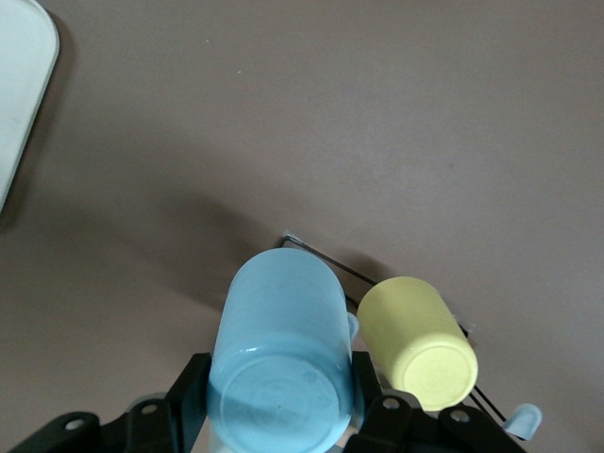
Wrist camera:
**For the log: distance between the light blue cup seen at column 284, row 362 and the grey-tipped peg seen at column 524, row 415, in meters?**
Around 0.437 meters

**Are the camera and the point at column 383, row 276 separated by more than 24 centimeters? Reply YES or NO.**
YES

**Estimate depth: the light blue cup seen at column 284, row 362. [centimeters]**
Around 12.8 centimeters

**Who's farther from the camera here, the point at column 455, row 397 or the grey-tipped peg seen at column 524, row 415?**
The grey-tipped peg seen at column 524, row 415

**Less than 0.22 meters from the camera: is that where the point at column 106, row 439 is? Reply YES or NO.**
YES

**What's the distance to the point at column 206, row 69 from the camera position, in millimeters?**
Around 336 millimeters

